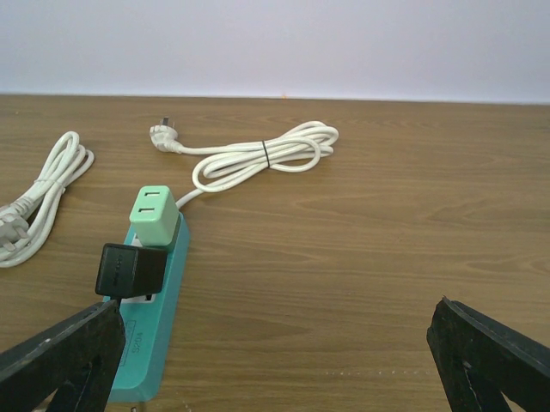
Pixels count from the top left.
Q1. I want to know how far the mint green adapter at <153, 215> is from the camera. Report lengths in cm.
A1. 26.1

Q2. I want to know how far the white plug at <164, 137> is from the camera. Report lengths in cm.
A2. 42.1

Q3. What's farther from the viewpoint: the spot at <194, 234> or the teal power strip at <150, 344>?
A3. spot at <194, 234>

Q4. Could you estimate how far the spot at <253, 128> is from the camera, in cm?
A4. 47.4

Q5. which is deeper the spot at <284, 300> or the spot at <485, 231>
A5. spot at <485, 231>

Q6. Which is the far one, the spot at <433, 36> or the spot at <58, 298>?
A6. spot at <433, 36>

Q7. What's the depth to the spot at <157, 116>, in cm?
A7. 50.0

